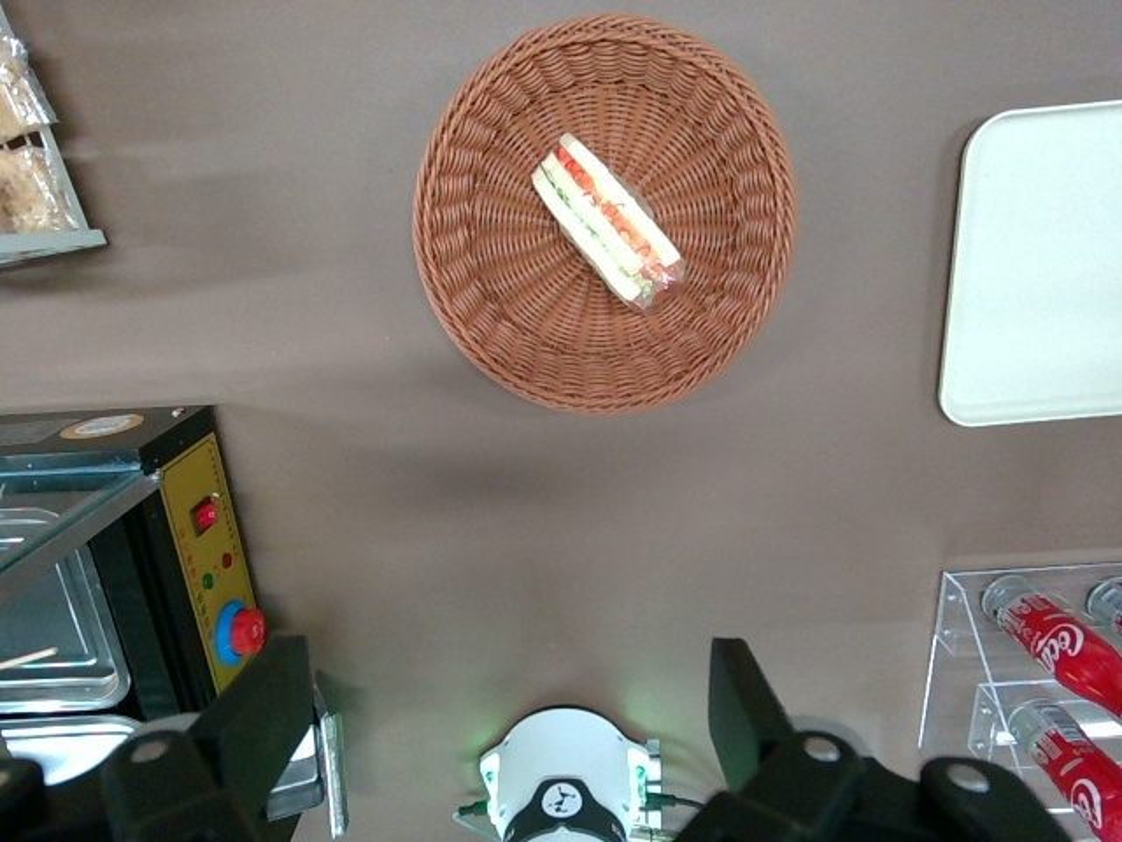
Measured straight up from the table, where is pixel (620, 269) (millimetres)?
121
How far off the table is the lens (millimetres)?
597
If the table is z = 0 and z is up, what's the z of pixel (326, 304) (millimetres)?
0
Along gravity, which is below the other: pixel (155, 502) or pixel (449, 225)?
pixel (449, 225)
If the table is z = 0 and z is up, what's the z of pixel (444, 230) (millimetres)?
39
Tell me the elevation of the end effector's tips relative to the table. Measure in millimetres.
460
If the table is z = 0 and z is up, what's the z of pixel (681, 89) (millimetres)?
29
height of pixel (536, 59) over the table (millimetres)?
49
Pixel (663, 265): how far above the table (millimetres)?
130
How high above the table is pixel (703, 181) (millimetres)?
16
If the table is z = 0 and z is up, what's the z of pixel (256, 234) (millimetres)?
0
